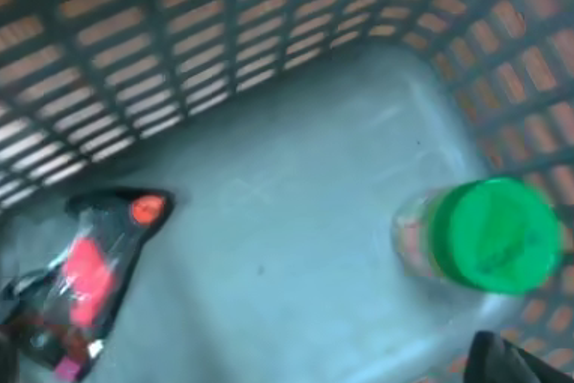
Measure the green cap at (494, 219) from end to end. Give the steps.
True size ≈ 6.4 cm
Edge pixels: (494, 177), (494, 293)
Apparent size = 293 - 177 = 116 px
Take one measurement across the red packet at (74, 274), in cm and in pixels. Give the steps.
True size ≈ 12.5 cm
Edge pixels: (31, 360), (117, 190)
Apparent size = √((117 - 31)² + (360 - 190)²) = 191 px
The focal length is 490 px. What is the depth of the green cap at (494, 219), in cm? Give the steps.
Distance from the camera = focal length × true size / apparent size = 490 × 6.4 / 116 = 27.0 cm
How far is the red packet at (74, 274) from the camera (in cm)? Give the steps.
Distance from the camera = focal length × true size / apparent size = 490 × 12.5 / 191 = 32.1 cm
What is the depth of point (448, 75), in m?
0.343
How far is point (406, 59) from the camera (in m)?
0.360
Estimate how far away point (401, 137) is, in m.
0.361
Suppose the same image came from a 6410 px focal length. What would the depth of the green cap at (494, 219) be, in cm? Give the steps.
Distance from the camera = focal length × true size / apparent size = 6410 × 6.4 / 116 = 353.7 cm
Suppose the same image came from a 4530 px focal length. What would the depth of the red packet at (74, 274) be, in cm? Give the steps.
Distance from the camera = focal length × true size / apparent size = 4530 × 12.5 / 191 = 296.5 cm
